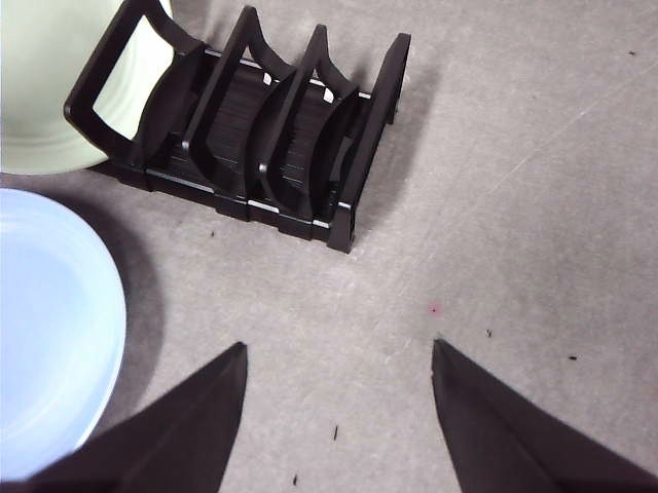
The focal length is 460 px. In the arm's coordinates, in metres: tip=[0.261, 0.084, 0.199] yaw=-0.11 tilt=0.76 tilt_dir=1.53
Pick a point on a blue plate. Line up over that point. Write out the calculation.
Blue plate: at (63, 307)
Going straight down, the gripper lands at: (354, 400)
Error right in the picture ≈ -0.186 m
Error up in the picture ≈ 0.054 m
Picture right, in the arm's axes = (cos(yaw), sin(yaw)) = (cos(-0.11), sin(-0.11)) = (0.994, -0.110)
Picture up, in the arm's axes = (-sin(yaw), cos(yaw)) = (0.110, 0.994)
Move = error right × picture right + error up × picture up = -0.186 × (0.994, -0.110) + 0.054 × (0.110, 0.994) = (-0.179, 0.074) m
Target = tip + move = (0.261, 0.084) + (-0.179, 0.074) = (0.082, 0.158) m
Length of the move = √((-0.179)² + 0.074²) = 0.194 m
Already lined up (within 0.02 m)? 0.194 ≥ 0.02, so no
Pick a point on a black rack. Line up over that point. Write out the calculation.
Black rack: at (306, 148)
Going straight down, the gripper lands at: (354, 400)
Error right in the picture ≈ -0.033 m
Error up in the picture ≈ 0.169 m
Picture right, in the arm's axes = (cos(yaw), sin(yaw)) = (cos(-0.11), sin(-0.11)) = (0.994, -0.110)
Picture up, in the arm's axes = (-sin(yaw), cos(yaw)) = (0.110, 0.994)
Move = error right × picture right + error up × picture up = -0.033 × (0.994, -0.110) + 0.169 × (0.110, 0.994) = (-0.014, 0.172) m
Target = tip + move = (0.261, 0.084) + (-0.014, 0.172) = (0.247, 0.256) m
Length of the move = √((-0.014)² + 0.172²) = 0.173 m
Already lined up (within 0.02 m)? 0.173 ≥ 0.02, so no
